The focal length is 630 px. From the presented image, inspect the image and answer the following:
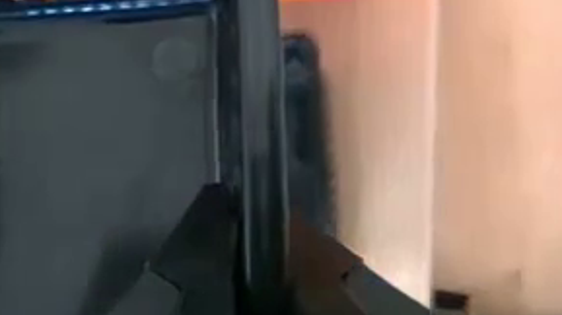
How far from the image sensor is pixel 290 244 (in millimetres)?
82

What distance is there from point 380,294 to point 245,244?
2.1cm

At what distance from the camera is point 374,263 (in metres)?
0.274

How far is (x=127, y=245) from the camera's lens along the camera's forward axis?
0.531 ft

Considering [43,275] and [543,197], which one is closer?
[43,275]

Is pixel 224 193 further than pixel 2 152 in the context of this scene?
No

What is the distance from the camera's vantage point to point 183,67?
6.45 inches

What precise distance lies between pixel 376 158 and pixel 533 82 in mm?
161

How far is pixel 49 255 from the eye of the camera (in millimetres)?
164

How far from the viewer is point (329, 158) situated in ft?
0.901

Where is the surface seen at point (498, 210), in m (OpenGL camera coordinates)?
(0.127, -0.030, -0.399)

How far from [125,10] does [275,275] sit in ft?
0.353

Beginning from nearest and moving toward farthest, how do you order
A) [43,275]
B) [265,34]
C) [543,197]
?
[265,34] < [43,275] < [543,197]

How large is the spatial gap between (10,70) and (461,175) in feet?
0.992

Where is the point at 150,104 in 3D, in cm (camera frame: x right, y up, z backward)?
(-3.5, 1.4, -16.4)

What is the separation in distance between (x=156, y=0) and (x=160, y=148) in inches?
1.57

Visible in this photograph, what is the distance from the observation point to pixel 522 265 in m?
0.399

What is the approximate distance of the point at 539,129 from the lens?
385 millimetres

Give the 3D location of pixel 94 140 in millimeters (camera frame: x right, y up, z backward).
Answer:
(-51, 4, -165)

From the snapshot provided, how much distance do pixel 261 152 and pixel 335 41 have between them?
19.3 cm

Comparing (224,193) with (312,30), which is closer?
(224,193)

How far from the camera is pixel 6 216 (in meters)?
0.166

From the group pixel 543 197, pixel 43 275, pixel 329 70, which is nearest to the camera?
pixel 43 275
